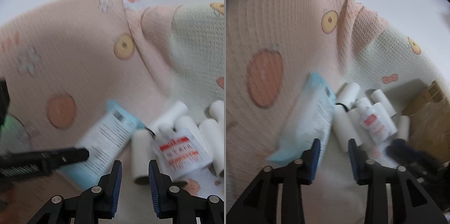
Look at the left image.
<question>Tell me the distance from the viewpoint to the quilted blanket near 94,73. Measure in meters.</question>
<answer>0.297 meters</answer>
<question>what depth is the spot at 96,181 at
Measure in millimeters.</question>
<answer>214 millimeters</answer>
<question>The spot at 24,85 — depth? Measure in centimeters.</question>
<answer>22.4 centimeters</answer>
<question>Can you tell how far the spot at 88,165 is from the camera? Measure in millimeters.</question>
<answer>214 millimeters</answer>
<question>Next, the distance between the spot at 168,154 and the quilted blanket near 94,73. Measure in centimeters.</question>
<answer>23.0 centimeters</answer>
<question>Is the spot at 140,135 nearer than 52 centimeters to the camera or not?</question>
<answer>Yes</answer>
